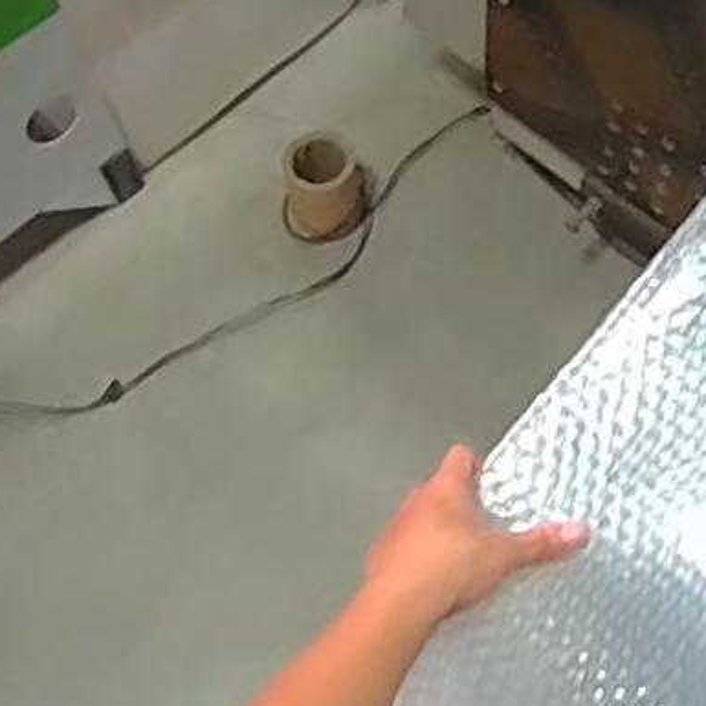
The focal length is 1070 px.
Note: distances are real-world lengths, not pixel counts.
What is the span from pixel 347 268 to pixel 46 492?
0.489 meters

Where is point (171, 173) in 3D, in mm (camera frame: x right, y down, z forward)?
(-272, -272, 1597)

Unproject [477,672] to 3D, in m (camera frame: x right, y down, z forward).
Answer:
(0.065, 0.160, 0.577)

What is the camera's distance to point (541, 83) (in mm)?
1261

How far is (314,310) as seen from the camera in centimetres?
147.5

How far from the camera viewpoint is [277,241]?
158.6 cm

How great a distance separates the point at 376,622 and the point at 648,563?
167mm

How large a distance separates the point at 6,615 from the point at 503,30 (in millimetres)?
919

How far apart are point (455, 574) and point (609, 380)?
5.86 inches

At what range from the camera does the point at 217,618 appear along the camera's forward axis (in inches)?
54.33

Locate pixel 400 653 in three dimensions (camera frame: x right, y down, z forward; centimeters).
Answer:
(2.3, 13.4, 51.3)

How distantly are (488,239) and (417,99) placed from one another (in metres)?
0.294

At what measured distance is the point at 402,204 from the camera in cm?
151.1

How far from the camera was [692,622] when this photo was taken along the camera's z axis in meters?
0.568

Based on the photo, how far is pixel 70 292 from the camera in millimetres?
1537

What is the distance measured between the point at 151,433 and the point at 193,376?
0.091 meters

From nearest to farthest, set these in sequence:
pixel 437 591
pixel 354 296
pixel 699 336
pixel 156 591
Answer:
pixel 437 591
pixel 699 336
pixel 156 591
pixel 354 296

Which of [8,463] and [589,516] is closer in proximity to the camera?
[589,516]

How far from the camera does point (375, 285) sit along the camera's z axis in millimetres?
1492

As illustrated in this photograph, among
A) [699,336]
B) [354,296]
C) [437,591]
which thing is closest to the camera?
[437,591]

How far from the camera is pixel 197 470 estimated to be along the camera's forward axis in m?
1.373

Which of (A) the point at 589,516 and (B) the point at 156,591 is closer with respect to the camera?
(A) the point at 589,516
